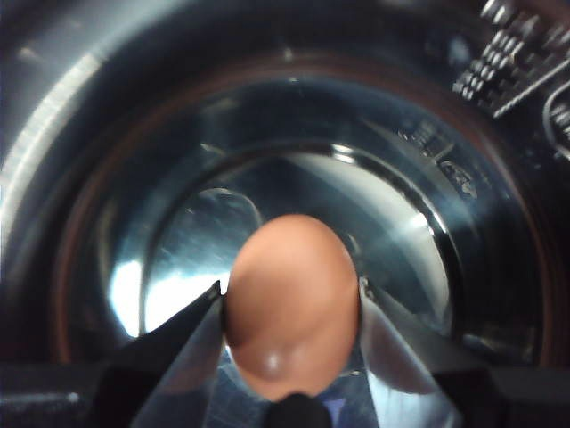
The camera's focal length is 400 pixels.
Question: Which is farther from the spot the photo was taken from, point (256, 180) or point (186, 320)?
Answer: point (256, 180)

Question: camera to point (349, 109) distance pls
Answer: around 15.8 cm

Question: Which is the more distant of point (532, 150) and point (455, 366)?
Answer: point (532, 150)

